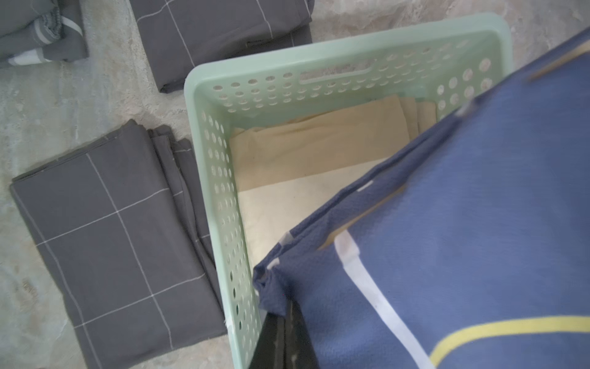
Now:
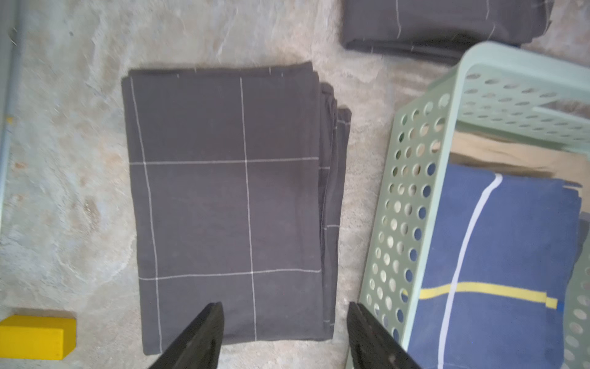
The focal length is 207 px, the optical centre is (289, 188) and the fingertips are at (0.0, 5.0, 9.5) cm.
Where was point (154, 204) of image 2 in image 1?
[63, 269]
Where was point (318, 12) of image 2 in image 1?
[137, 74]
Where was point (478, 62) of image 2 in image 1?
[200, 82]
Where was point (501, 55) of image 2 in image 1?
[216, 69]
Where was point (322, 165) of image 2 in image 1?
[174, 192]
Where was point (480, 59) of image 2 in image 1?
[198, 79]
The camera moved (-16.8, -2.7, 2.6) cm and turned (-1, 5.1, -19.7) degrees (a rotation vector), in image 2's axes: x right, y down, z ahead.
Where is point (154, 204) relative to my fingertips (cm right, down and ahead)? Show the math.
Match in image 1: (63, 269)
Lens distortion: small
Without the rotation = (63, 269) rotated by (1, -5.1, 19.7) degrees = (3, 181)
Disparity in x = 3 − 154 = -151 px
Pixels from centre = 3 − 289 = -286 px
Depth = (focal length × move right − pixels from centre × move ahead) / disparity = (207 × (-16.8) − (-286) × 2.6) / (-151) = (-3477.6 − (-743.6)) / (-151) = -2734 / (-151) = 18.1 cm
Right of the camera = (x − centre x) × depth / focal length = (154 − 289) × 18.1 / 207 = -11.8 cm
Down from the camera = (y − centre y) × depth / focal length = (204 − 188) × 18.1 / 207 = 1.4 cm
Offset = (right, down, depth) − fingertips = (-11.8, 1.4, 18.1) − (0.0, 5.0, 9.5) = (-11.8, -3.6, 8.6) cm
Would the fingertips close on that exact spot? no
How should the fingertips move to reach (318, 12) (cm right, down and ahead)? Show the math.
Match in image 1: (137, 74)
Lens distortion: small
Without the rotation = (137, 74) rotated by (1, -5.1, 19.7) degrees = (158, 10)
Disparity in x = 158 − 318 = -160 px
Pixels from centre = 158 − 289 = -131 px
Depth = (focal length × move right − pixels from centre × move ahead) / disparity = (207 × (-16.8) − (-131) × 2.6) / (-160) = (-3477.6 − (-340.6)) / (-160) = -3137 / (-160) = 19.6 cm
Right of the camera ≈ 2.7 cm
Down from the camera ≈ -15.7 cm
Offset = (right, down, depth) − fingertips = (2.7, -15.7, 19.6) − (0.0, 5.0, 9.5) = (2.7, -20.7, 10.1) cm
Would the fingertips close on that exact spot? no
